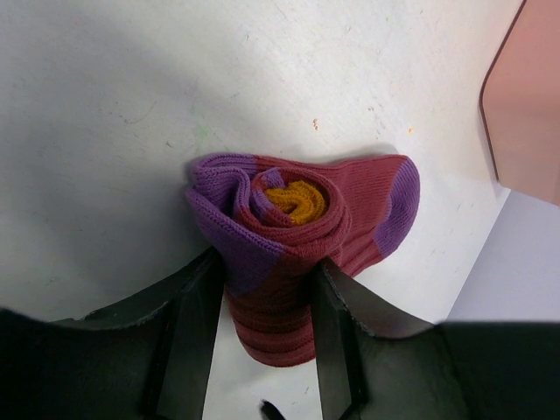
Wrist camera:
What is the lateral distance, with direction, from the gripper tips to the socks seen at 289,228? 1.0 centimeters right
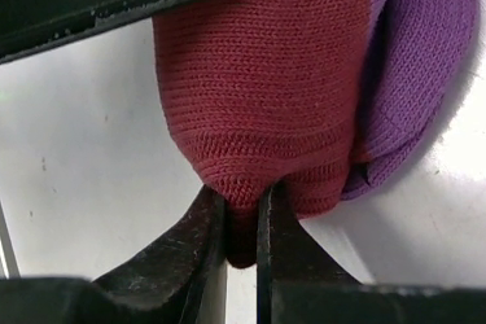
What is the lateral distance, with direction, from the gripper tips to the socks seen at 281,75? 0.9 centimeters right
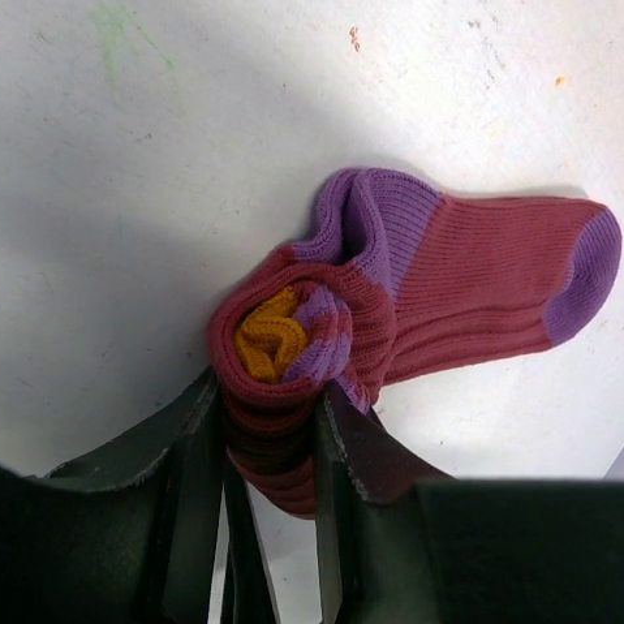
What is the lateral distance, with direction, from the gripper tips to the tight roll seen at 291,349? 0.6 centimeters right
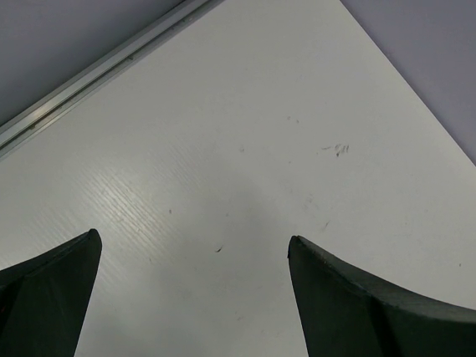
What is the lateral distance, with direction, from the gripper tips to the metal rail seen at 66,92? 15.8 centimeters left
